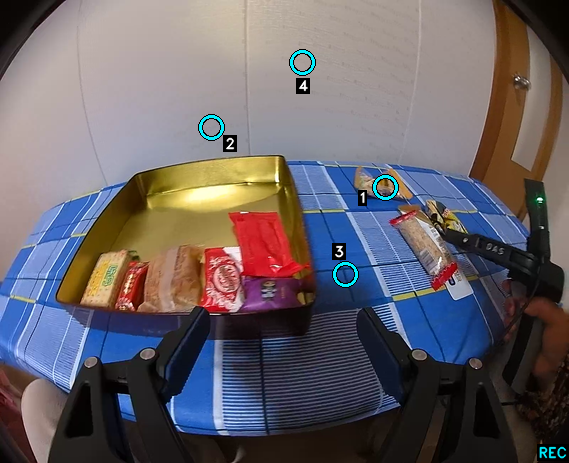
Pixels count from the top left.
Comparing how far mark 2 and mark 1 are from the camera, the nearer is mark 1.
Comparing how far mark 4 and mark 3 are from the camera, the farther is mark 4.
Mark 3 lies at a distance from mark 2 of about 389 mm.
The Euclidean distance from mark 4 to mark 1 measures 296 mm.
